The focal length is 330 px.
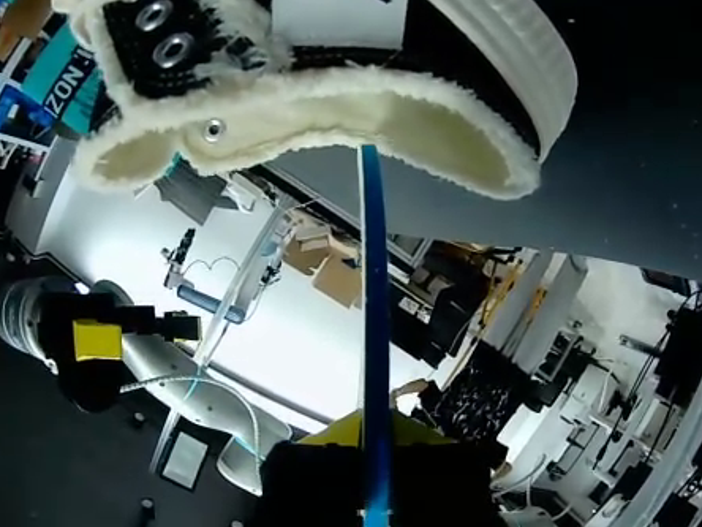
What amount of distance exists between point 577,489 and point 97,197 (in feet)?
22.612

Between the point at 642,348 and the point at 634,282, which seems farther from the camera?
the point at 642,348

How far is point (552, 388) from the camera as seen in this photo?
3.033m

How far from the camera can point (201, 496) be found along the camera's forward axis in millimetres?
2268

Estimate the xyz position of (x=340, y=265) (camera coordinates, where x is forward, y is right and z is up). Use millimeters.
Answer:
(1843, -57, -9)

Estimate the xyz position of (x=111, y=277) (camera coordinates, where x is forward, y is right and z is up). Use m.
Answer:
(2.930, -2.610, -0.106)

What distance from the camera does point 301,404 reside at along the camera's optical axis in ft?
11.242

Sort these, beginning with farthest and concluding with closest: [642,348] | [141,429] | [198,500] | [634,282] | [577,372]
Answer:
[577,372] > [141,429] > [198,500] > [642,348] > [634,282]

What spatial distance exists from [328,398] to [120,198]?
124.23 inches

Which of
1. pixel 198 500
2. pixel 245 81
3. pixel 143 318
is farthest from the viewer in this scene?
pixel 198 500

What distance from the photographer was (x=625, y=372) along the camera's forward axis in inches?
101.62

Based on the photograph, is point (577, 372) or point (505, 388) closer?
point (505, 388)

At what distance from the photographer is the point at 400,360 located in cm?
348.5

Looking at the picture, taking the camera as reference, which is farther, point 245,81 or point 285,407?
point 285,407

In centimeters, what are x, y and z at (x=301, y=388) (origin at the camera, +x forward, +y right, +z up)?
(340.4, -55.3, -134.5)

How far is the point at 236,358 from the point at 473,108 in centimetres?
350.7

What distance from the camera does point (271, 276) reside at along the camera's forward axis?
242.8 centimetres

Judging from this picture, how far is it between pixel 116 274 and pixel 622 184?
12.760 feet

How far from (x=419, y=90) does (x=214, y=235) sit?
3336 millimetres

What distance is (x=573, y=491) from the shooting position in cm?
295.7

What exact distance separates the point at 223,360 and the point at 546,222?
3.466 metres

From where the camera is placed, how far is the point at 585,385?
9.949 ft

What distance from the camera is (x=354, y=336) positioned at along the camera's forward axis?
3454 mm
